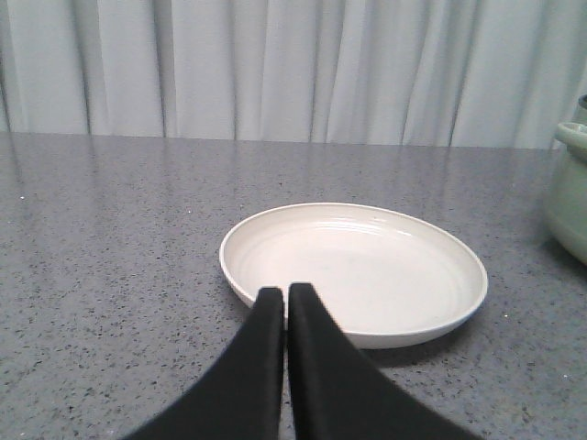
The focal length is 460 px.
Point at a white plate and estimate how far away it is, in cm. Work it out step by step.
Location: (353, 269)
Opposite edges: (236, 225), (471, 314)
Size in pixels = √((471 − 236)² + (314 − 225)²) = 251 px
Real size ≈ 19.3 cm
Depth = focal length × real size / size in pixels = 460 × 19.3 / 251 = 35.4 cm
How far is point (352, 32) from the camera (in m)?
0.708
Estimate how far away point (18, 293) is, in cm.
33.6
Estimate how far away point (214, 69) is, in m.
0.731
